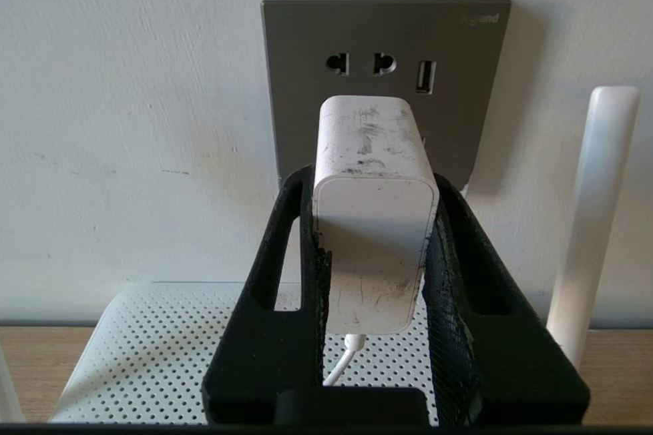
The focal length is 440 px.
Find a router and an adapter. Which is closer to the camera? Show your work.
Router: at (169, 347), depth ~ 22.9 cm
Adapter: at (372, 222), depth ~ 10.2 cm
Comparison: 10.2 < 22.9
Closer: adapter
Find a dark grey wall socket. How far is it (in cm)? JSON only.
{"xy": [387, 35], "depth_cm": 16.5}
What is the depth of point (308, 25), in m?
0.16
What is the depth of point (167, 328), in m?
0.24
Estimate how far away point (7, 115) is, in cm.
19.7
